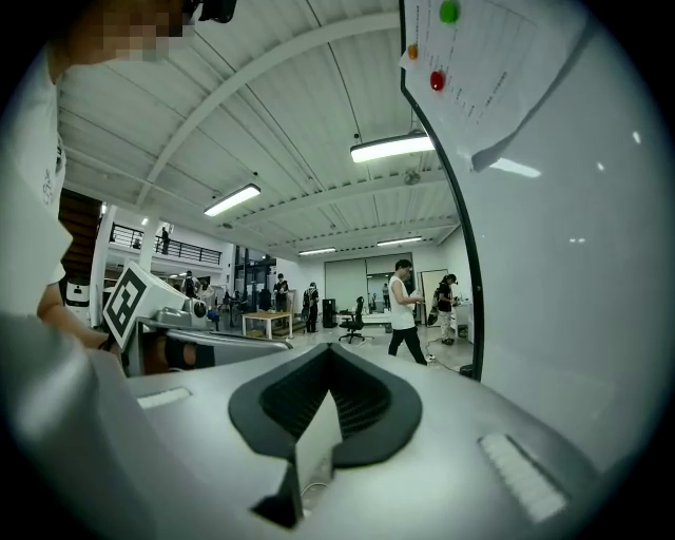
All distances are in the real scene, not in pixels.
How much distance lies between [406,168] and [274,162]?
6.099 feet

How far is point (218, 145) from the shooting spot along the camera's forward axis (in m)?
1.361

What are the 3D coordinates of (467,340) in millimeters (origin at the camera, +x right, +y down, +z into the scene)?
(3035, 1679, 2833)

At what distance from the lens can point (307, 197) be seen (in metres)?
2.646

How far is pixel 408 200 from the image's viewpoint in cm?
287.6

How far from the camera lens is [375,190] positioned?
7.423 ft

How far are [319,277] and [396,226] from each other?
8.998 feet

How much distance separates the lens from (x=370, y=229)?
423.2cm

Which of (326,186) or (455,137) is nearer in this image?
(455,137)

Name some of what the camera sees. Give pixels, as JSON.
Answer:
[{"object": "board", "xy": [569, 263]}]

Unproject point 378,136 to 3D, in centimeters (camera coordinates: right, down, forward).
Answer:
(49.3, -149.6, 149.4)

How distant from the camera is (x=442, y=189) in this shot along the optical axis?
241.6 centimetres

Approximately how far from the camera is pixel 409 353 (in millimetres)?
2777

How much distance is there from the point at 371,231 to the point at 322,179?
7.637 ft

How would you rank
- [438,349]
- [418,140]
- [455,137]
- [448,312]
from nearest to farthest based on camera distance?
[455,137]
[418,140]
[438,349]
[448,312]

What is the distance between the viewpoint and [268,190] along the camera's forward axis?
2.393 meters

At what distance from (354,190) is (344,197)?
20.5 centimetres

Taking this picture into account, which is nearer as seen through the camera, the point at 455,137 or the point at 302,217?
the point at 455,137
